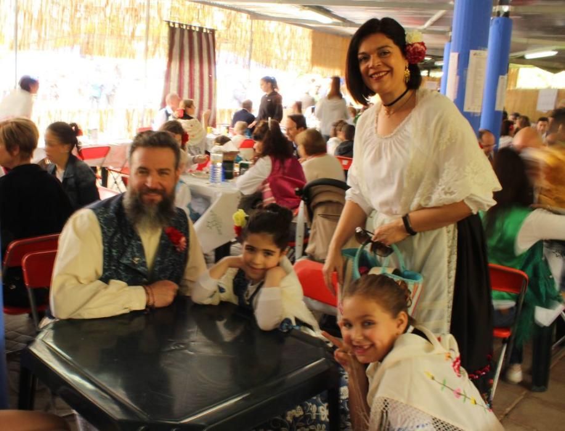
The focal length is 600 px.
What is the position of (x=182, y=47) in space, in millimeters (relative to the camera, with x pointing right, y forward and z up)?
(-1762, 10547, 2964)

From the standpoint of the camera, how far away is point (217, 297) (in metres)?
2.09

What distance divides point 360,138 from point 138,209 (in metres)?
0.86

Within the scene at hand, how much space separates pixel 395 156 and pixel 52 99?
7.85 meters

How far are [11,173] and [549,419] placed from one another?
3131 millimetres

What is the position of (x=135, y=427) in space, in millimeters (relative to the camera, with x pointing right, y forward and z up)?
(-315, 1278, -454)

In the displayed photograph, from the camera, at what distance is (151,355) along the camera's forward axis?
1.61m

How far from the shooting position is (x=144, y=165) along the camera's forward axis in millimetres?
2129

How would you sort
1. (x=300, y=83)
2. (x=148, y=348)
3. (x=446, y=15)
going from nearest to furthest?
1. (x=148, y=348)
2. (x=446, y=15)
3. (x=300, y=83)

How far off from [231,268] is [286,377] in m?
0.72

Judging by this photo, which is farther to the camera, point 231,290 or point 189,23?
point 189,23

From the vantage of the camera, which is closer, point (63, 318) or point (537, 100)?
point (63, 318)

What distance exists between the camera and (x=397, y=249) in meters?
2.03

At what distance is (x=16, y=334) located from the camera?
3.65 meters

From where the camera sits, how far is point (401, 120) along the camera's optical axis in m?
2.10

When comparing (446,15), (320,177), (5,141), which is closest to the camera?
(5,141)

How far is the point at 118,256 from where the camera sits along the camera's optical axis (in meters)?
2.06

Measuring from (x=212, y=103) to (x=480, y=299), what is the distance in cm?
981

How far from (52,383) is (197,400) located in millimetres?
422

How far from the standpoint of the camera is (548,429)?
2.97 m

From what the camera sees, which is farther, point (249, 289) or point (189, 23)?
point (189, 23)

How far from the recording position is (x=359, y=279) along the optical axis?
175cm

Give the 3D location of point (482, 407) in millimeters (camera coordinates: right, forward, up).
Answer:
(562, 1676, -540)
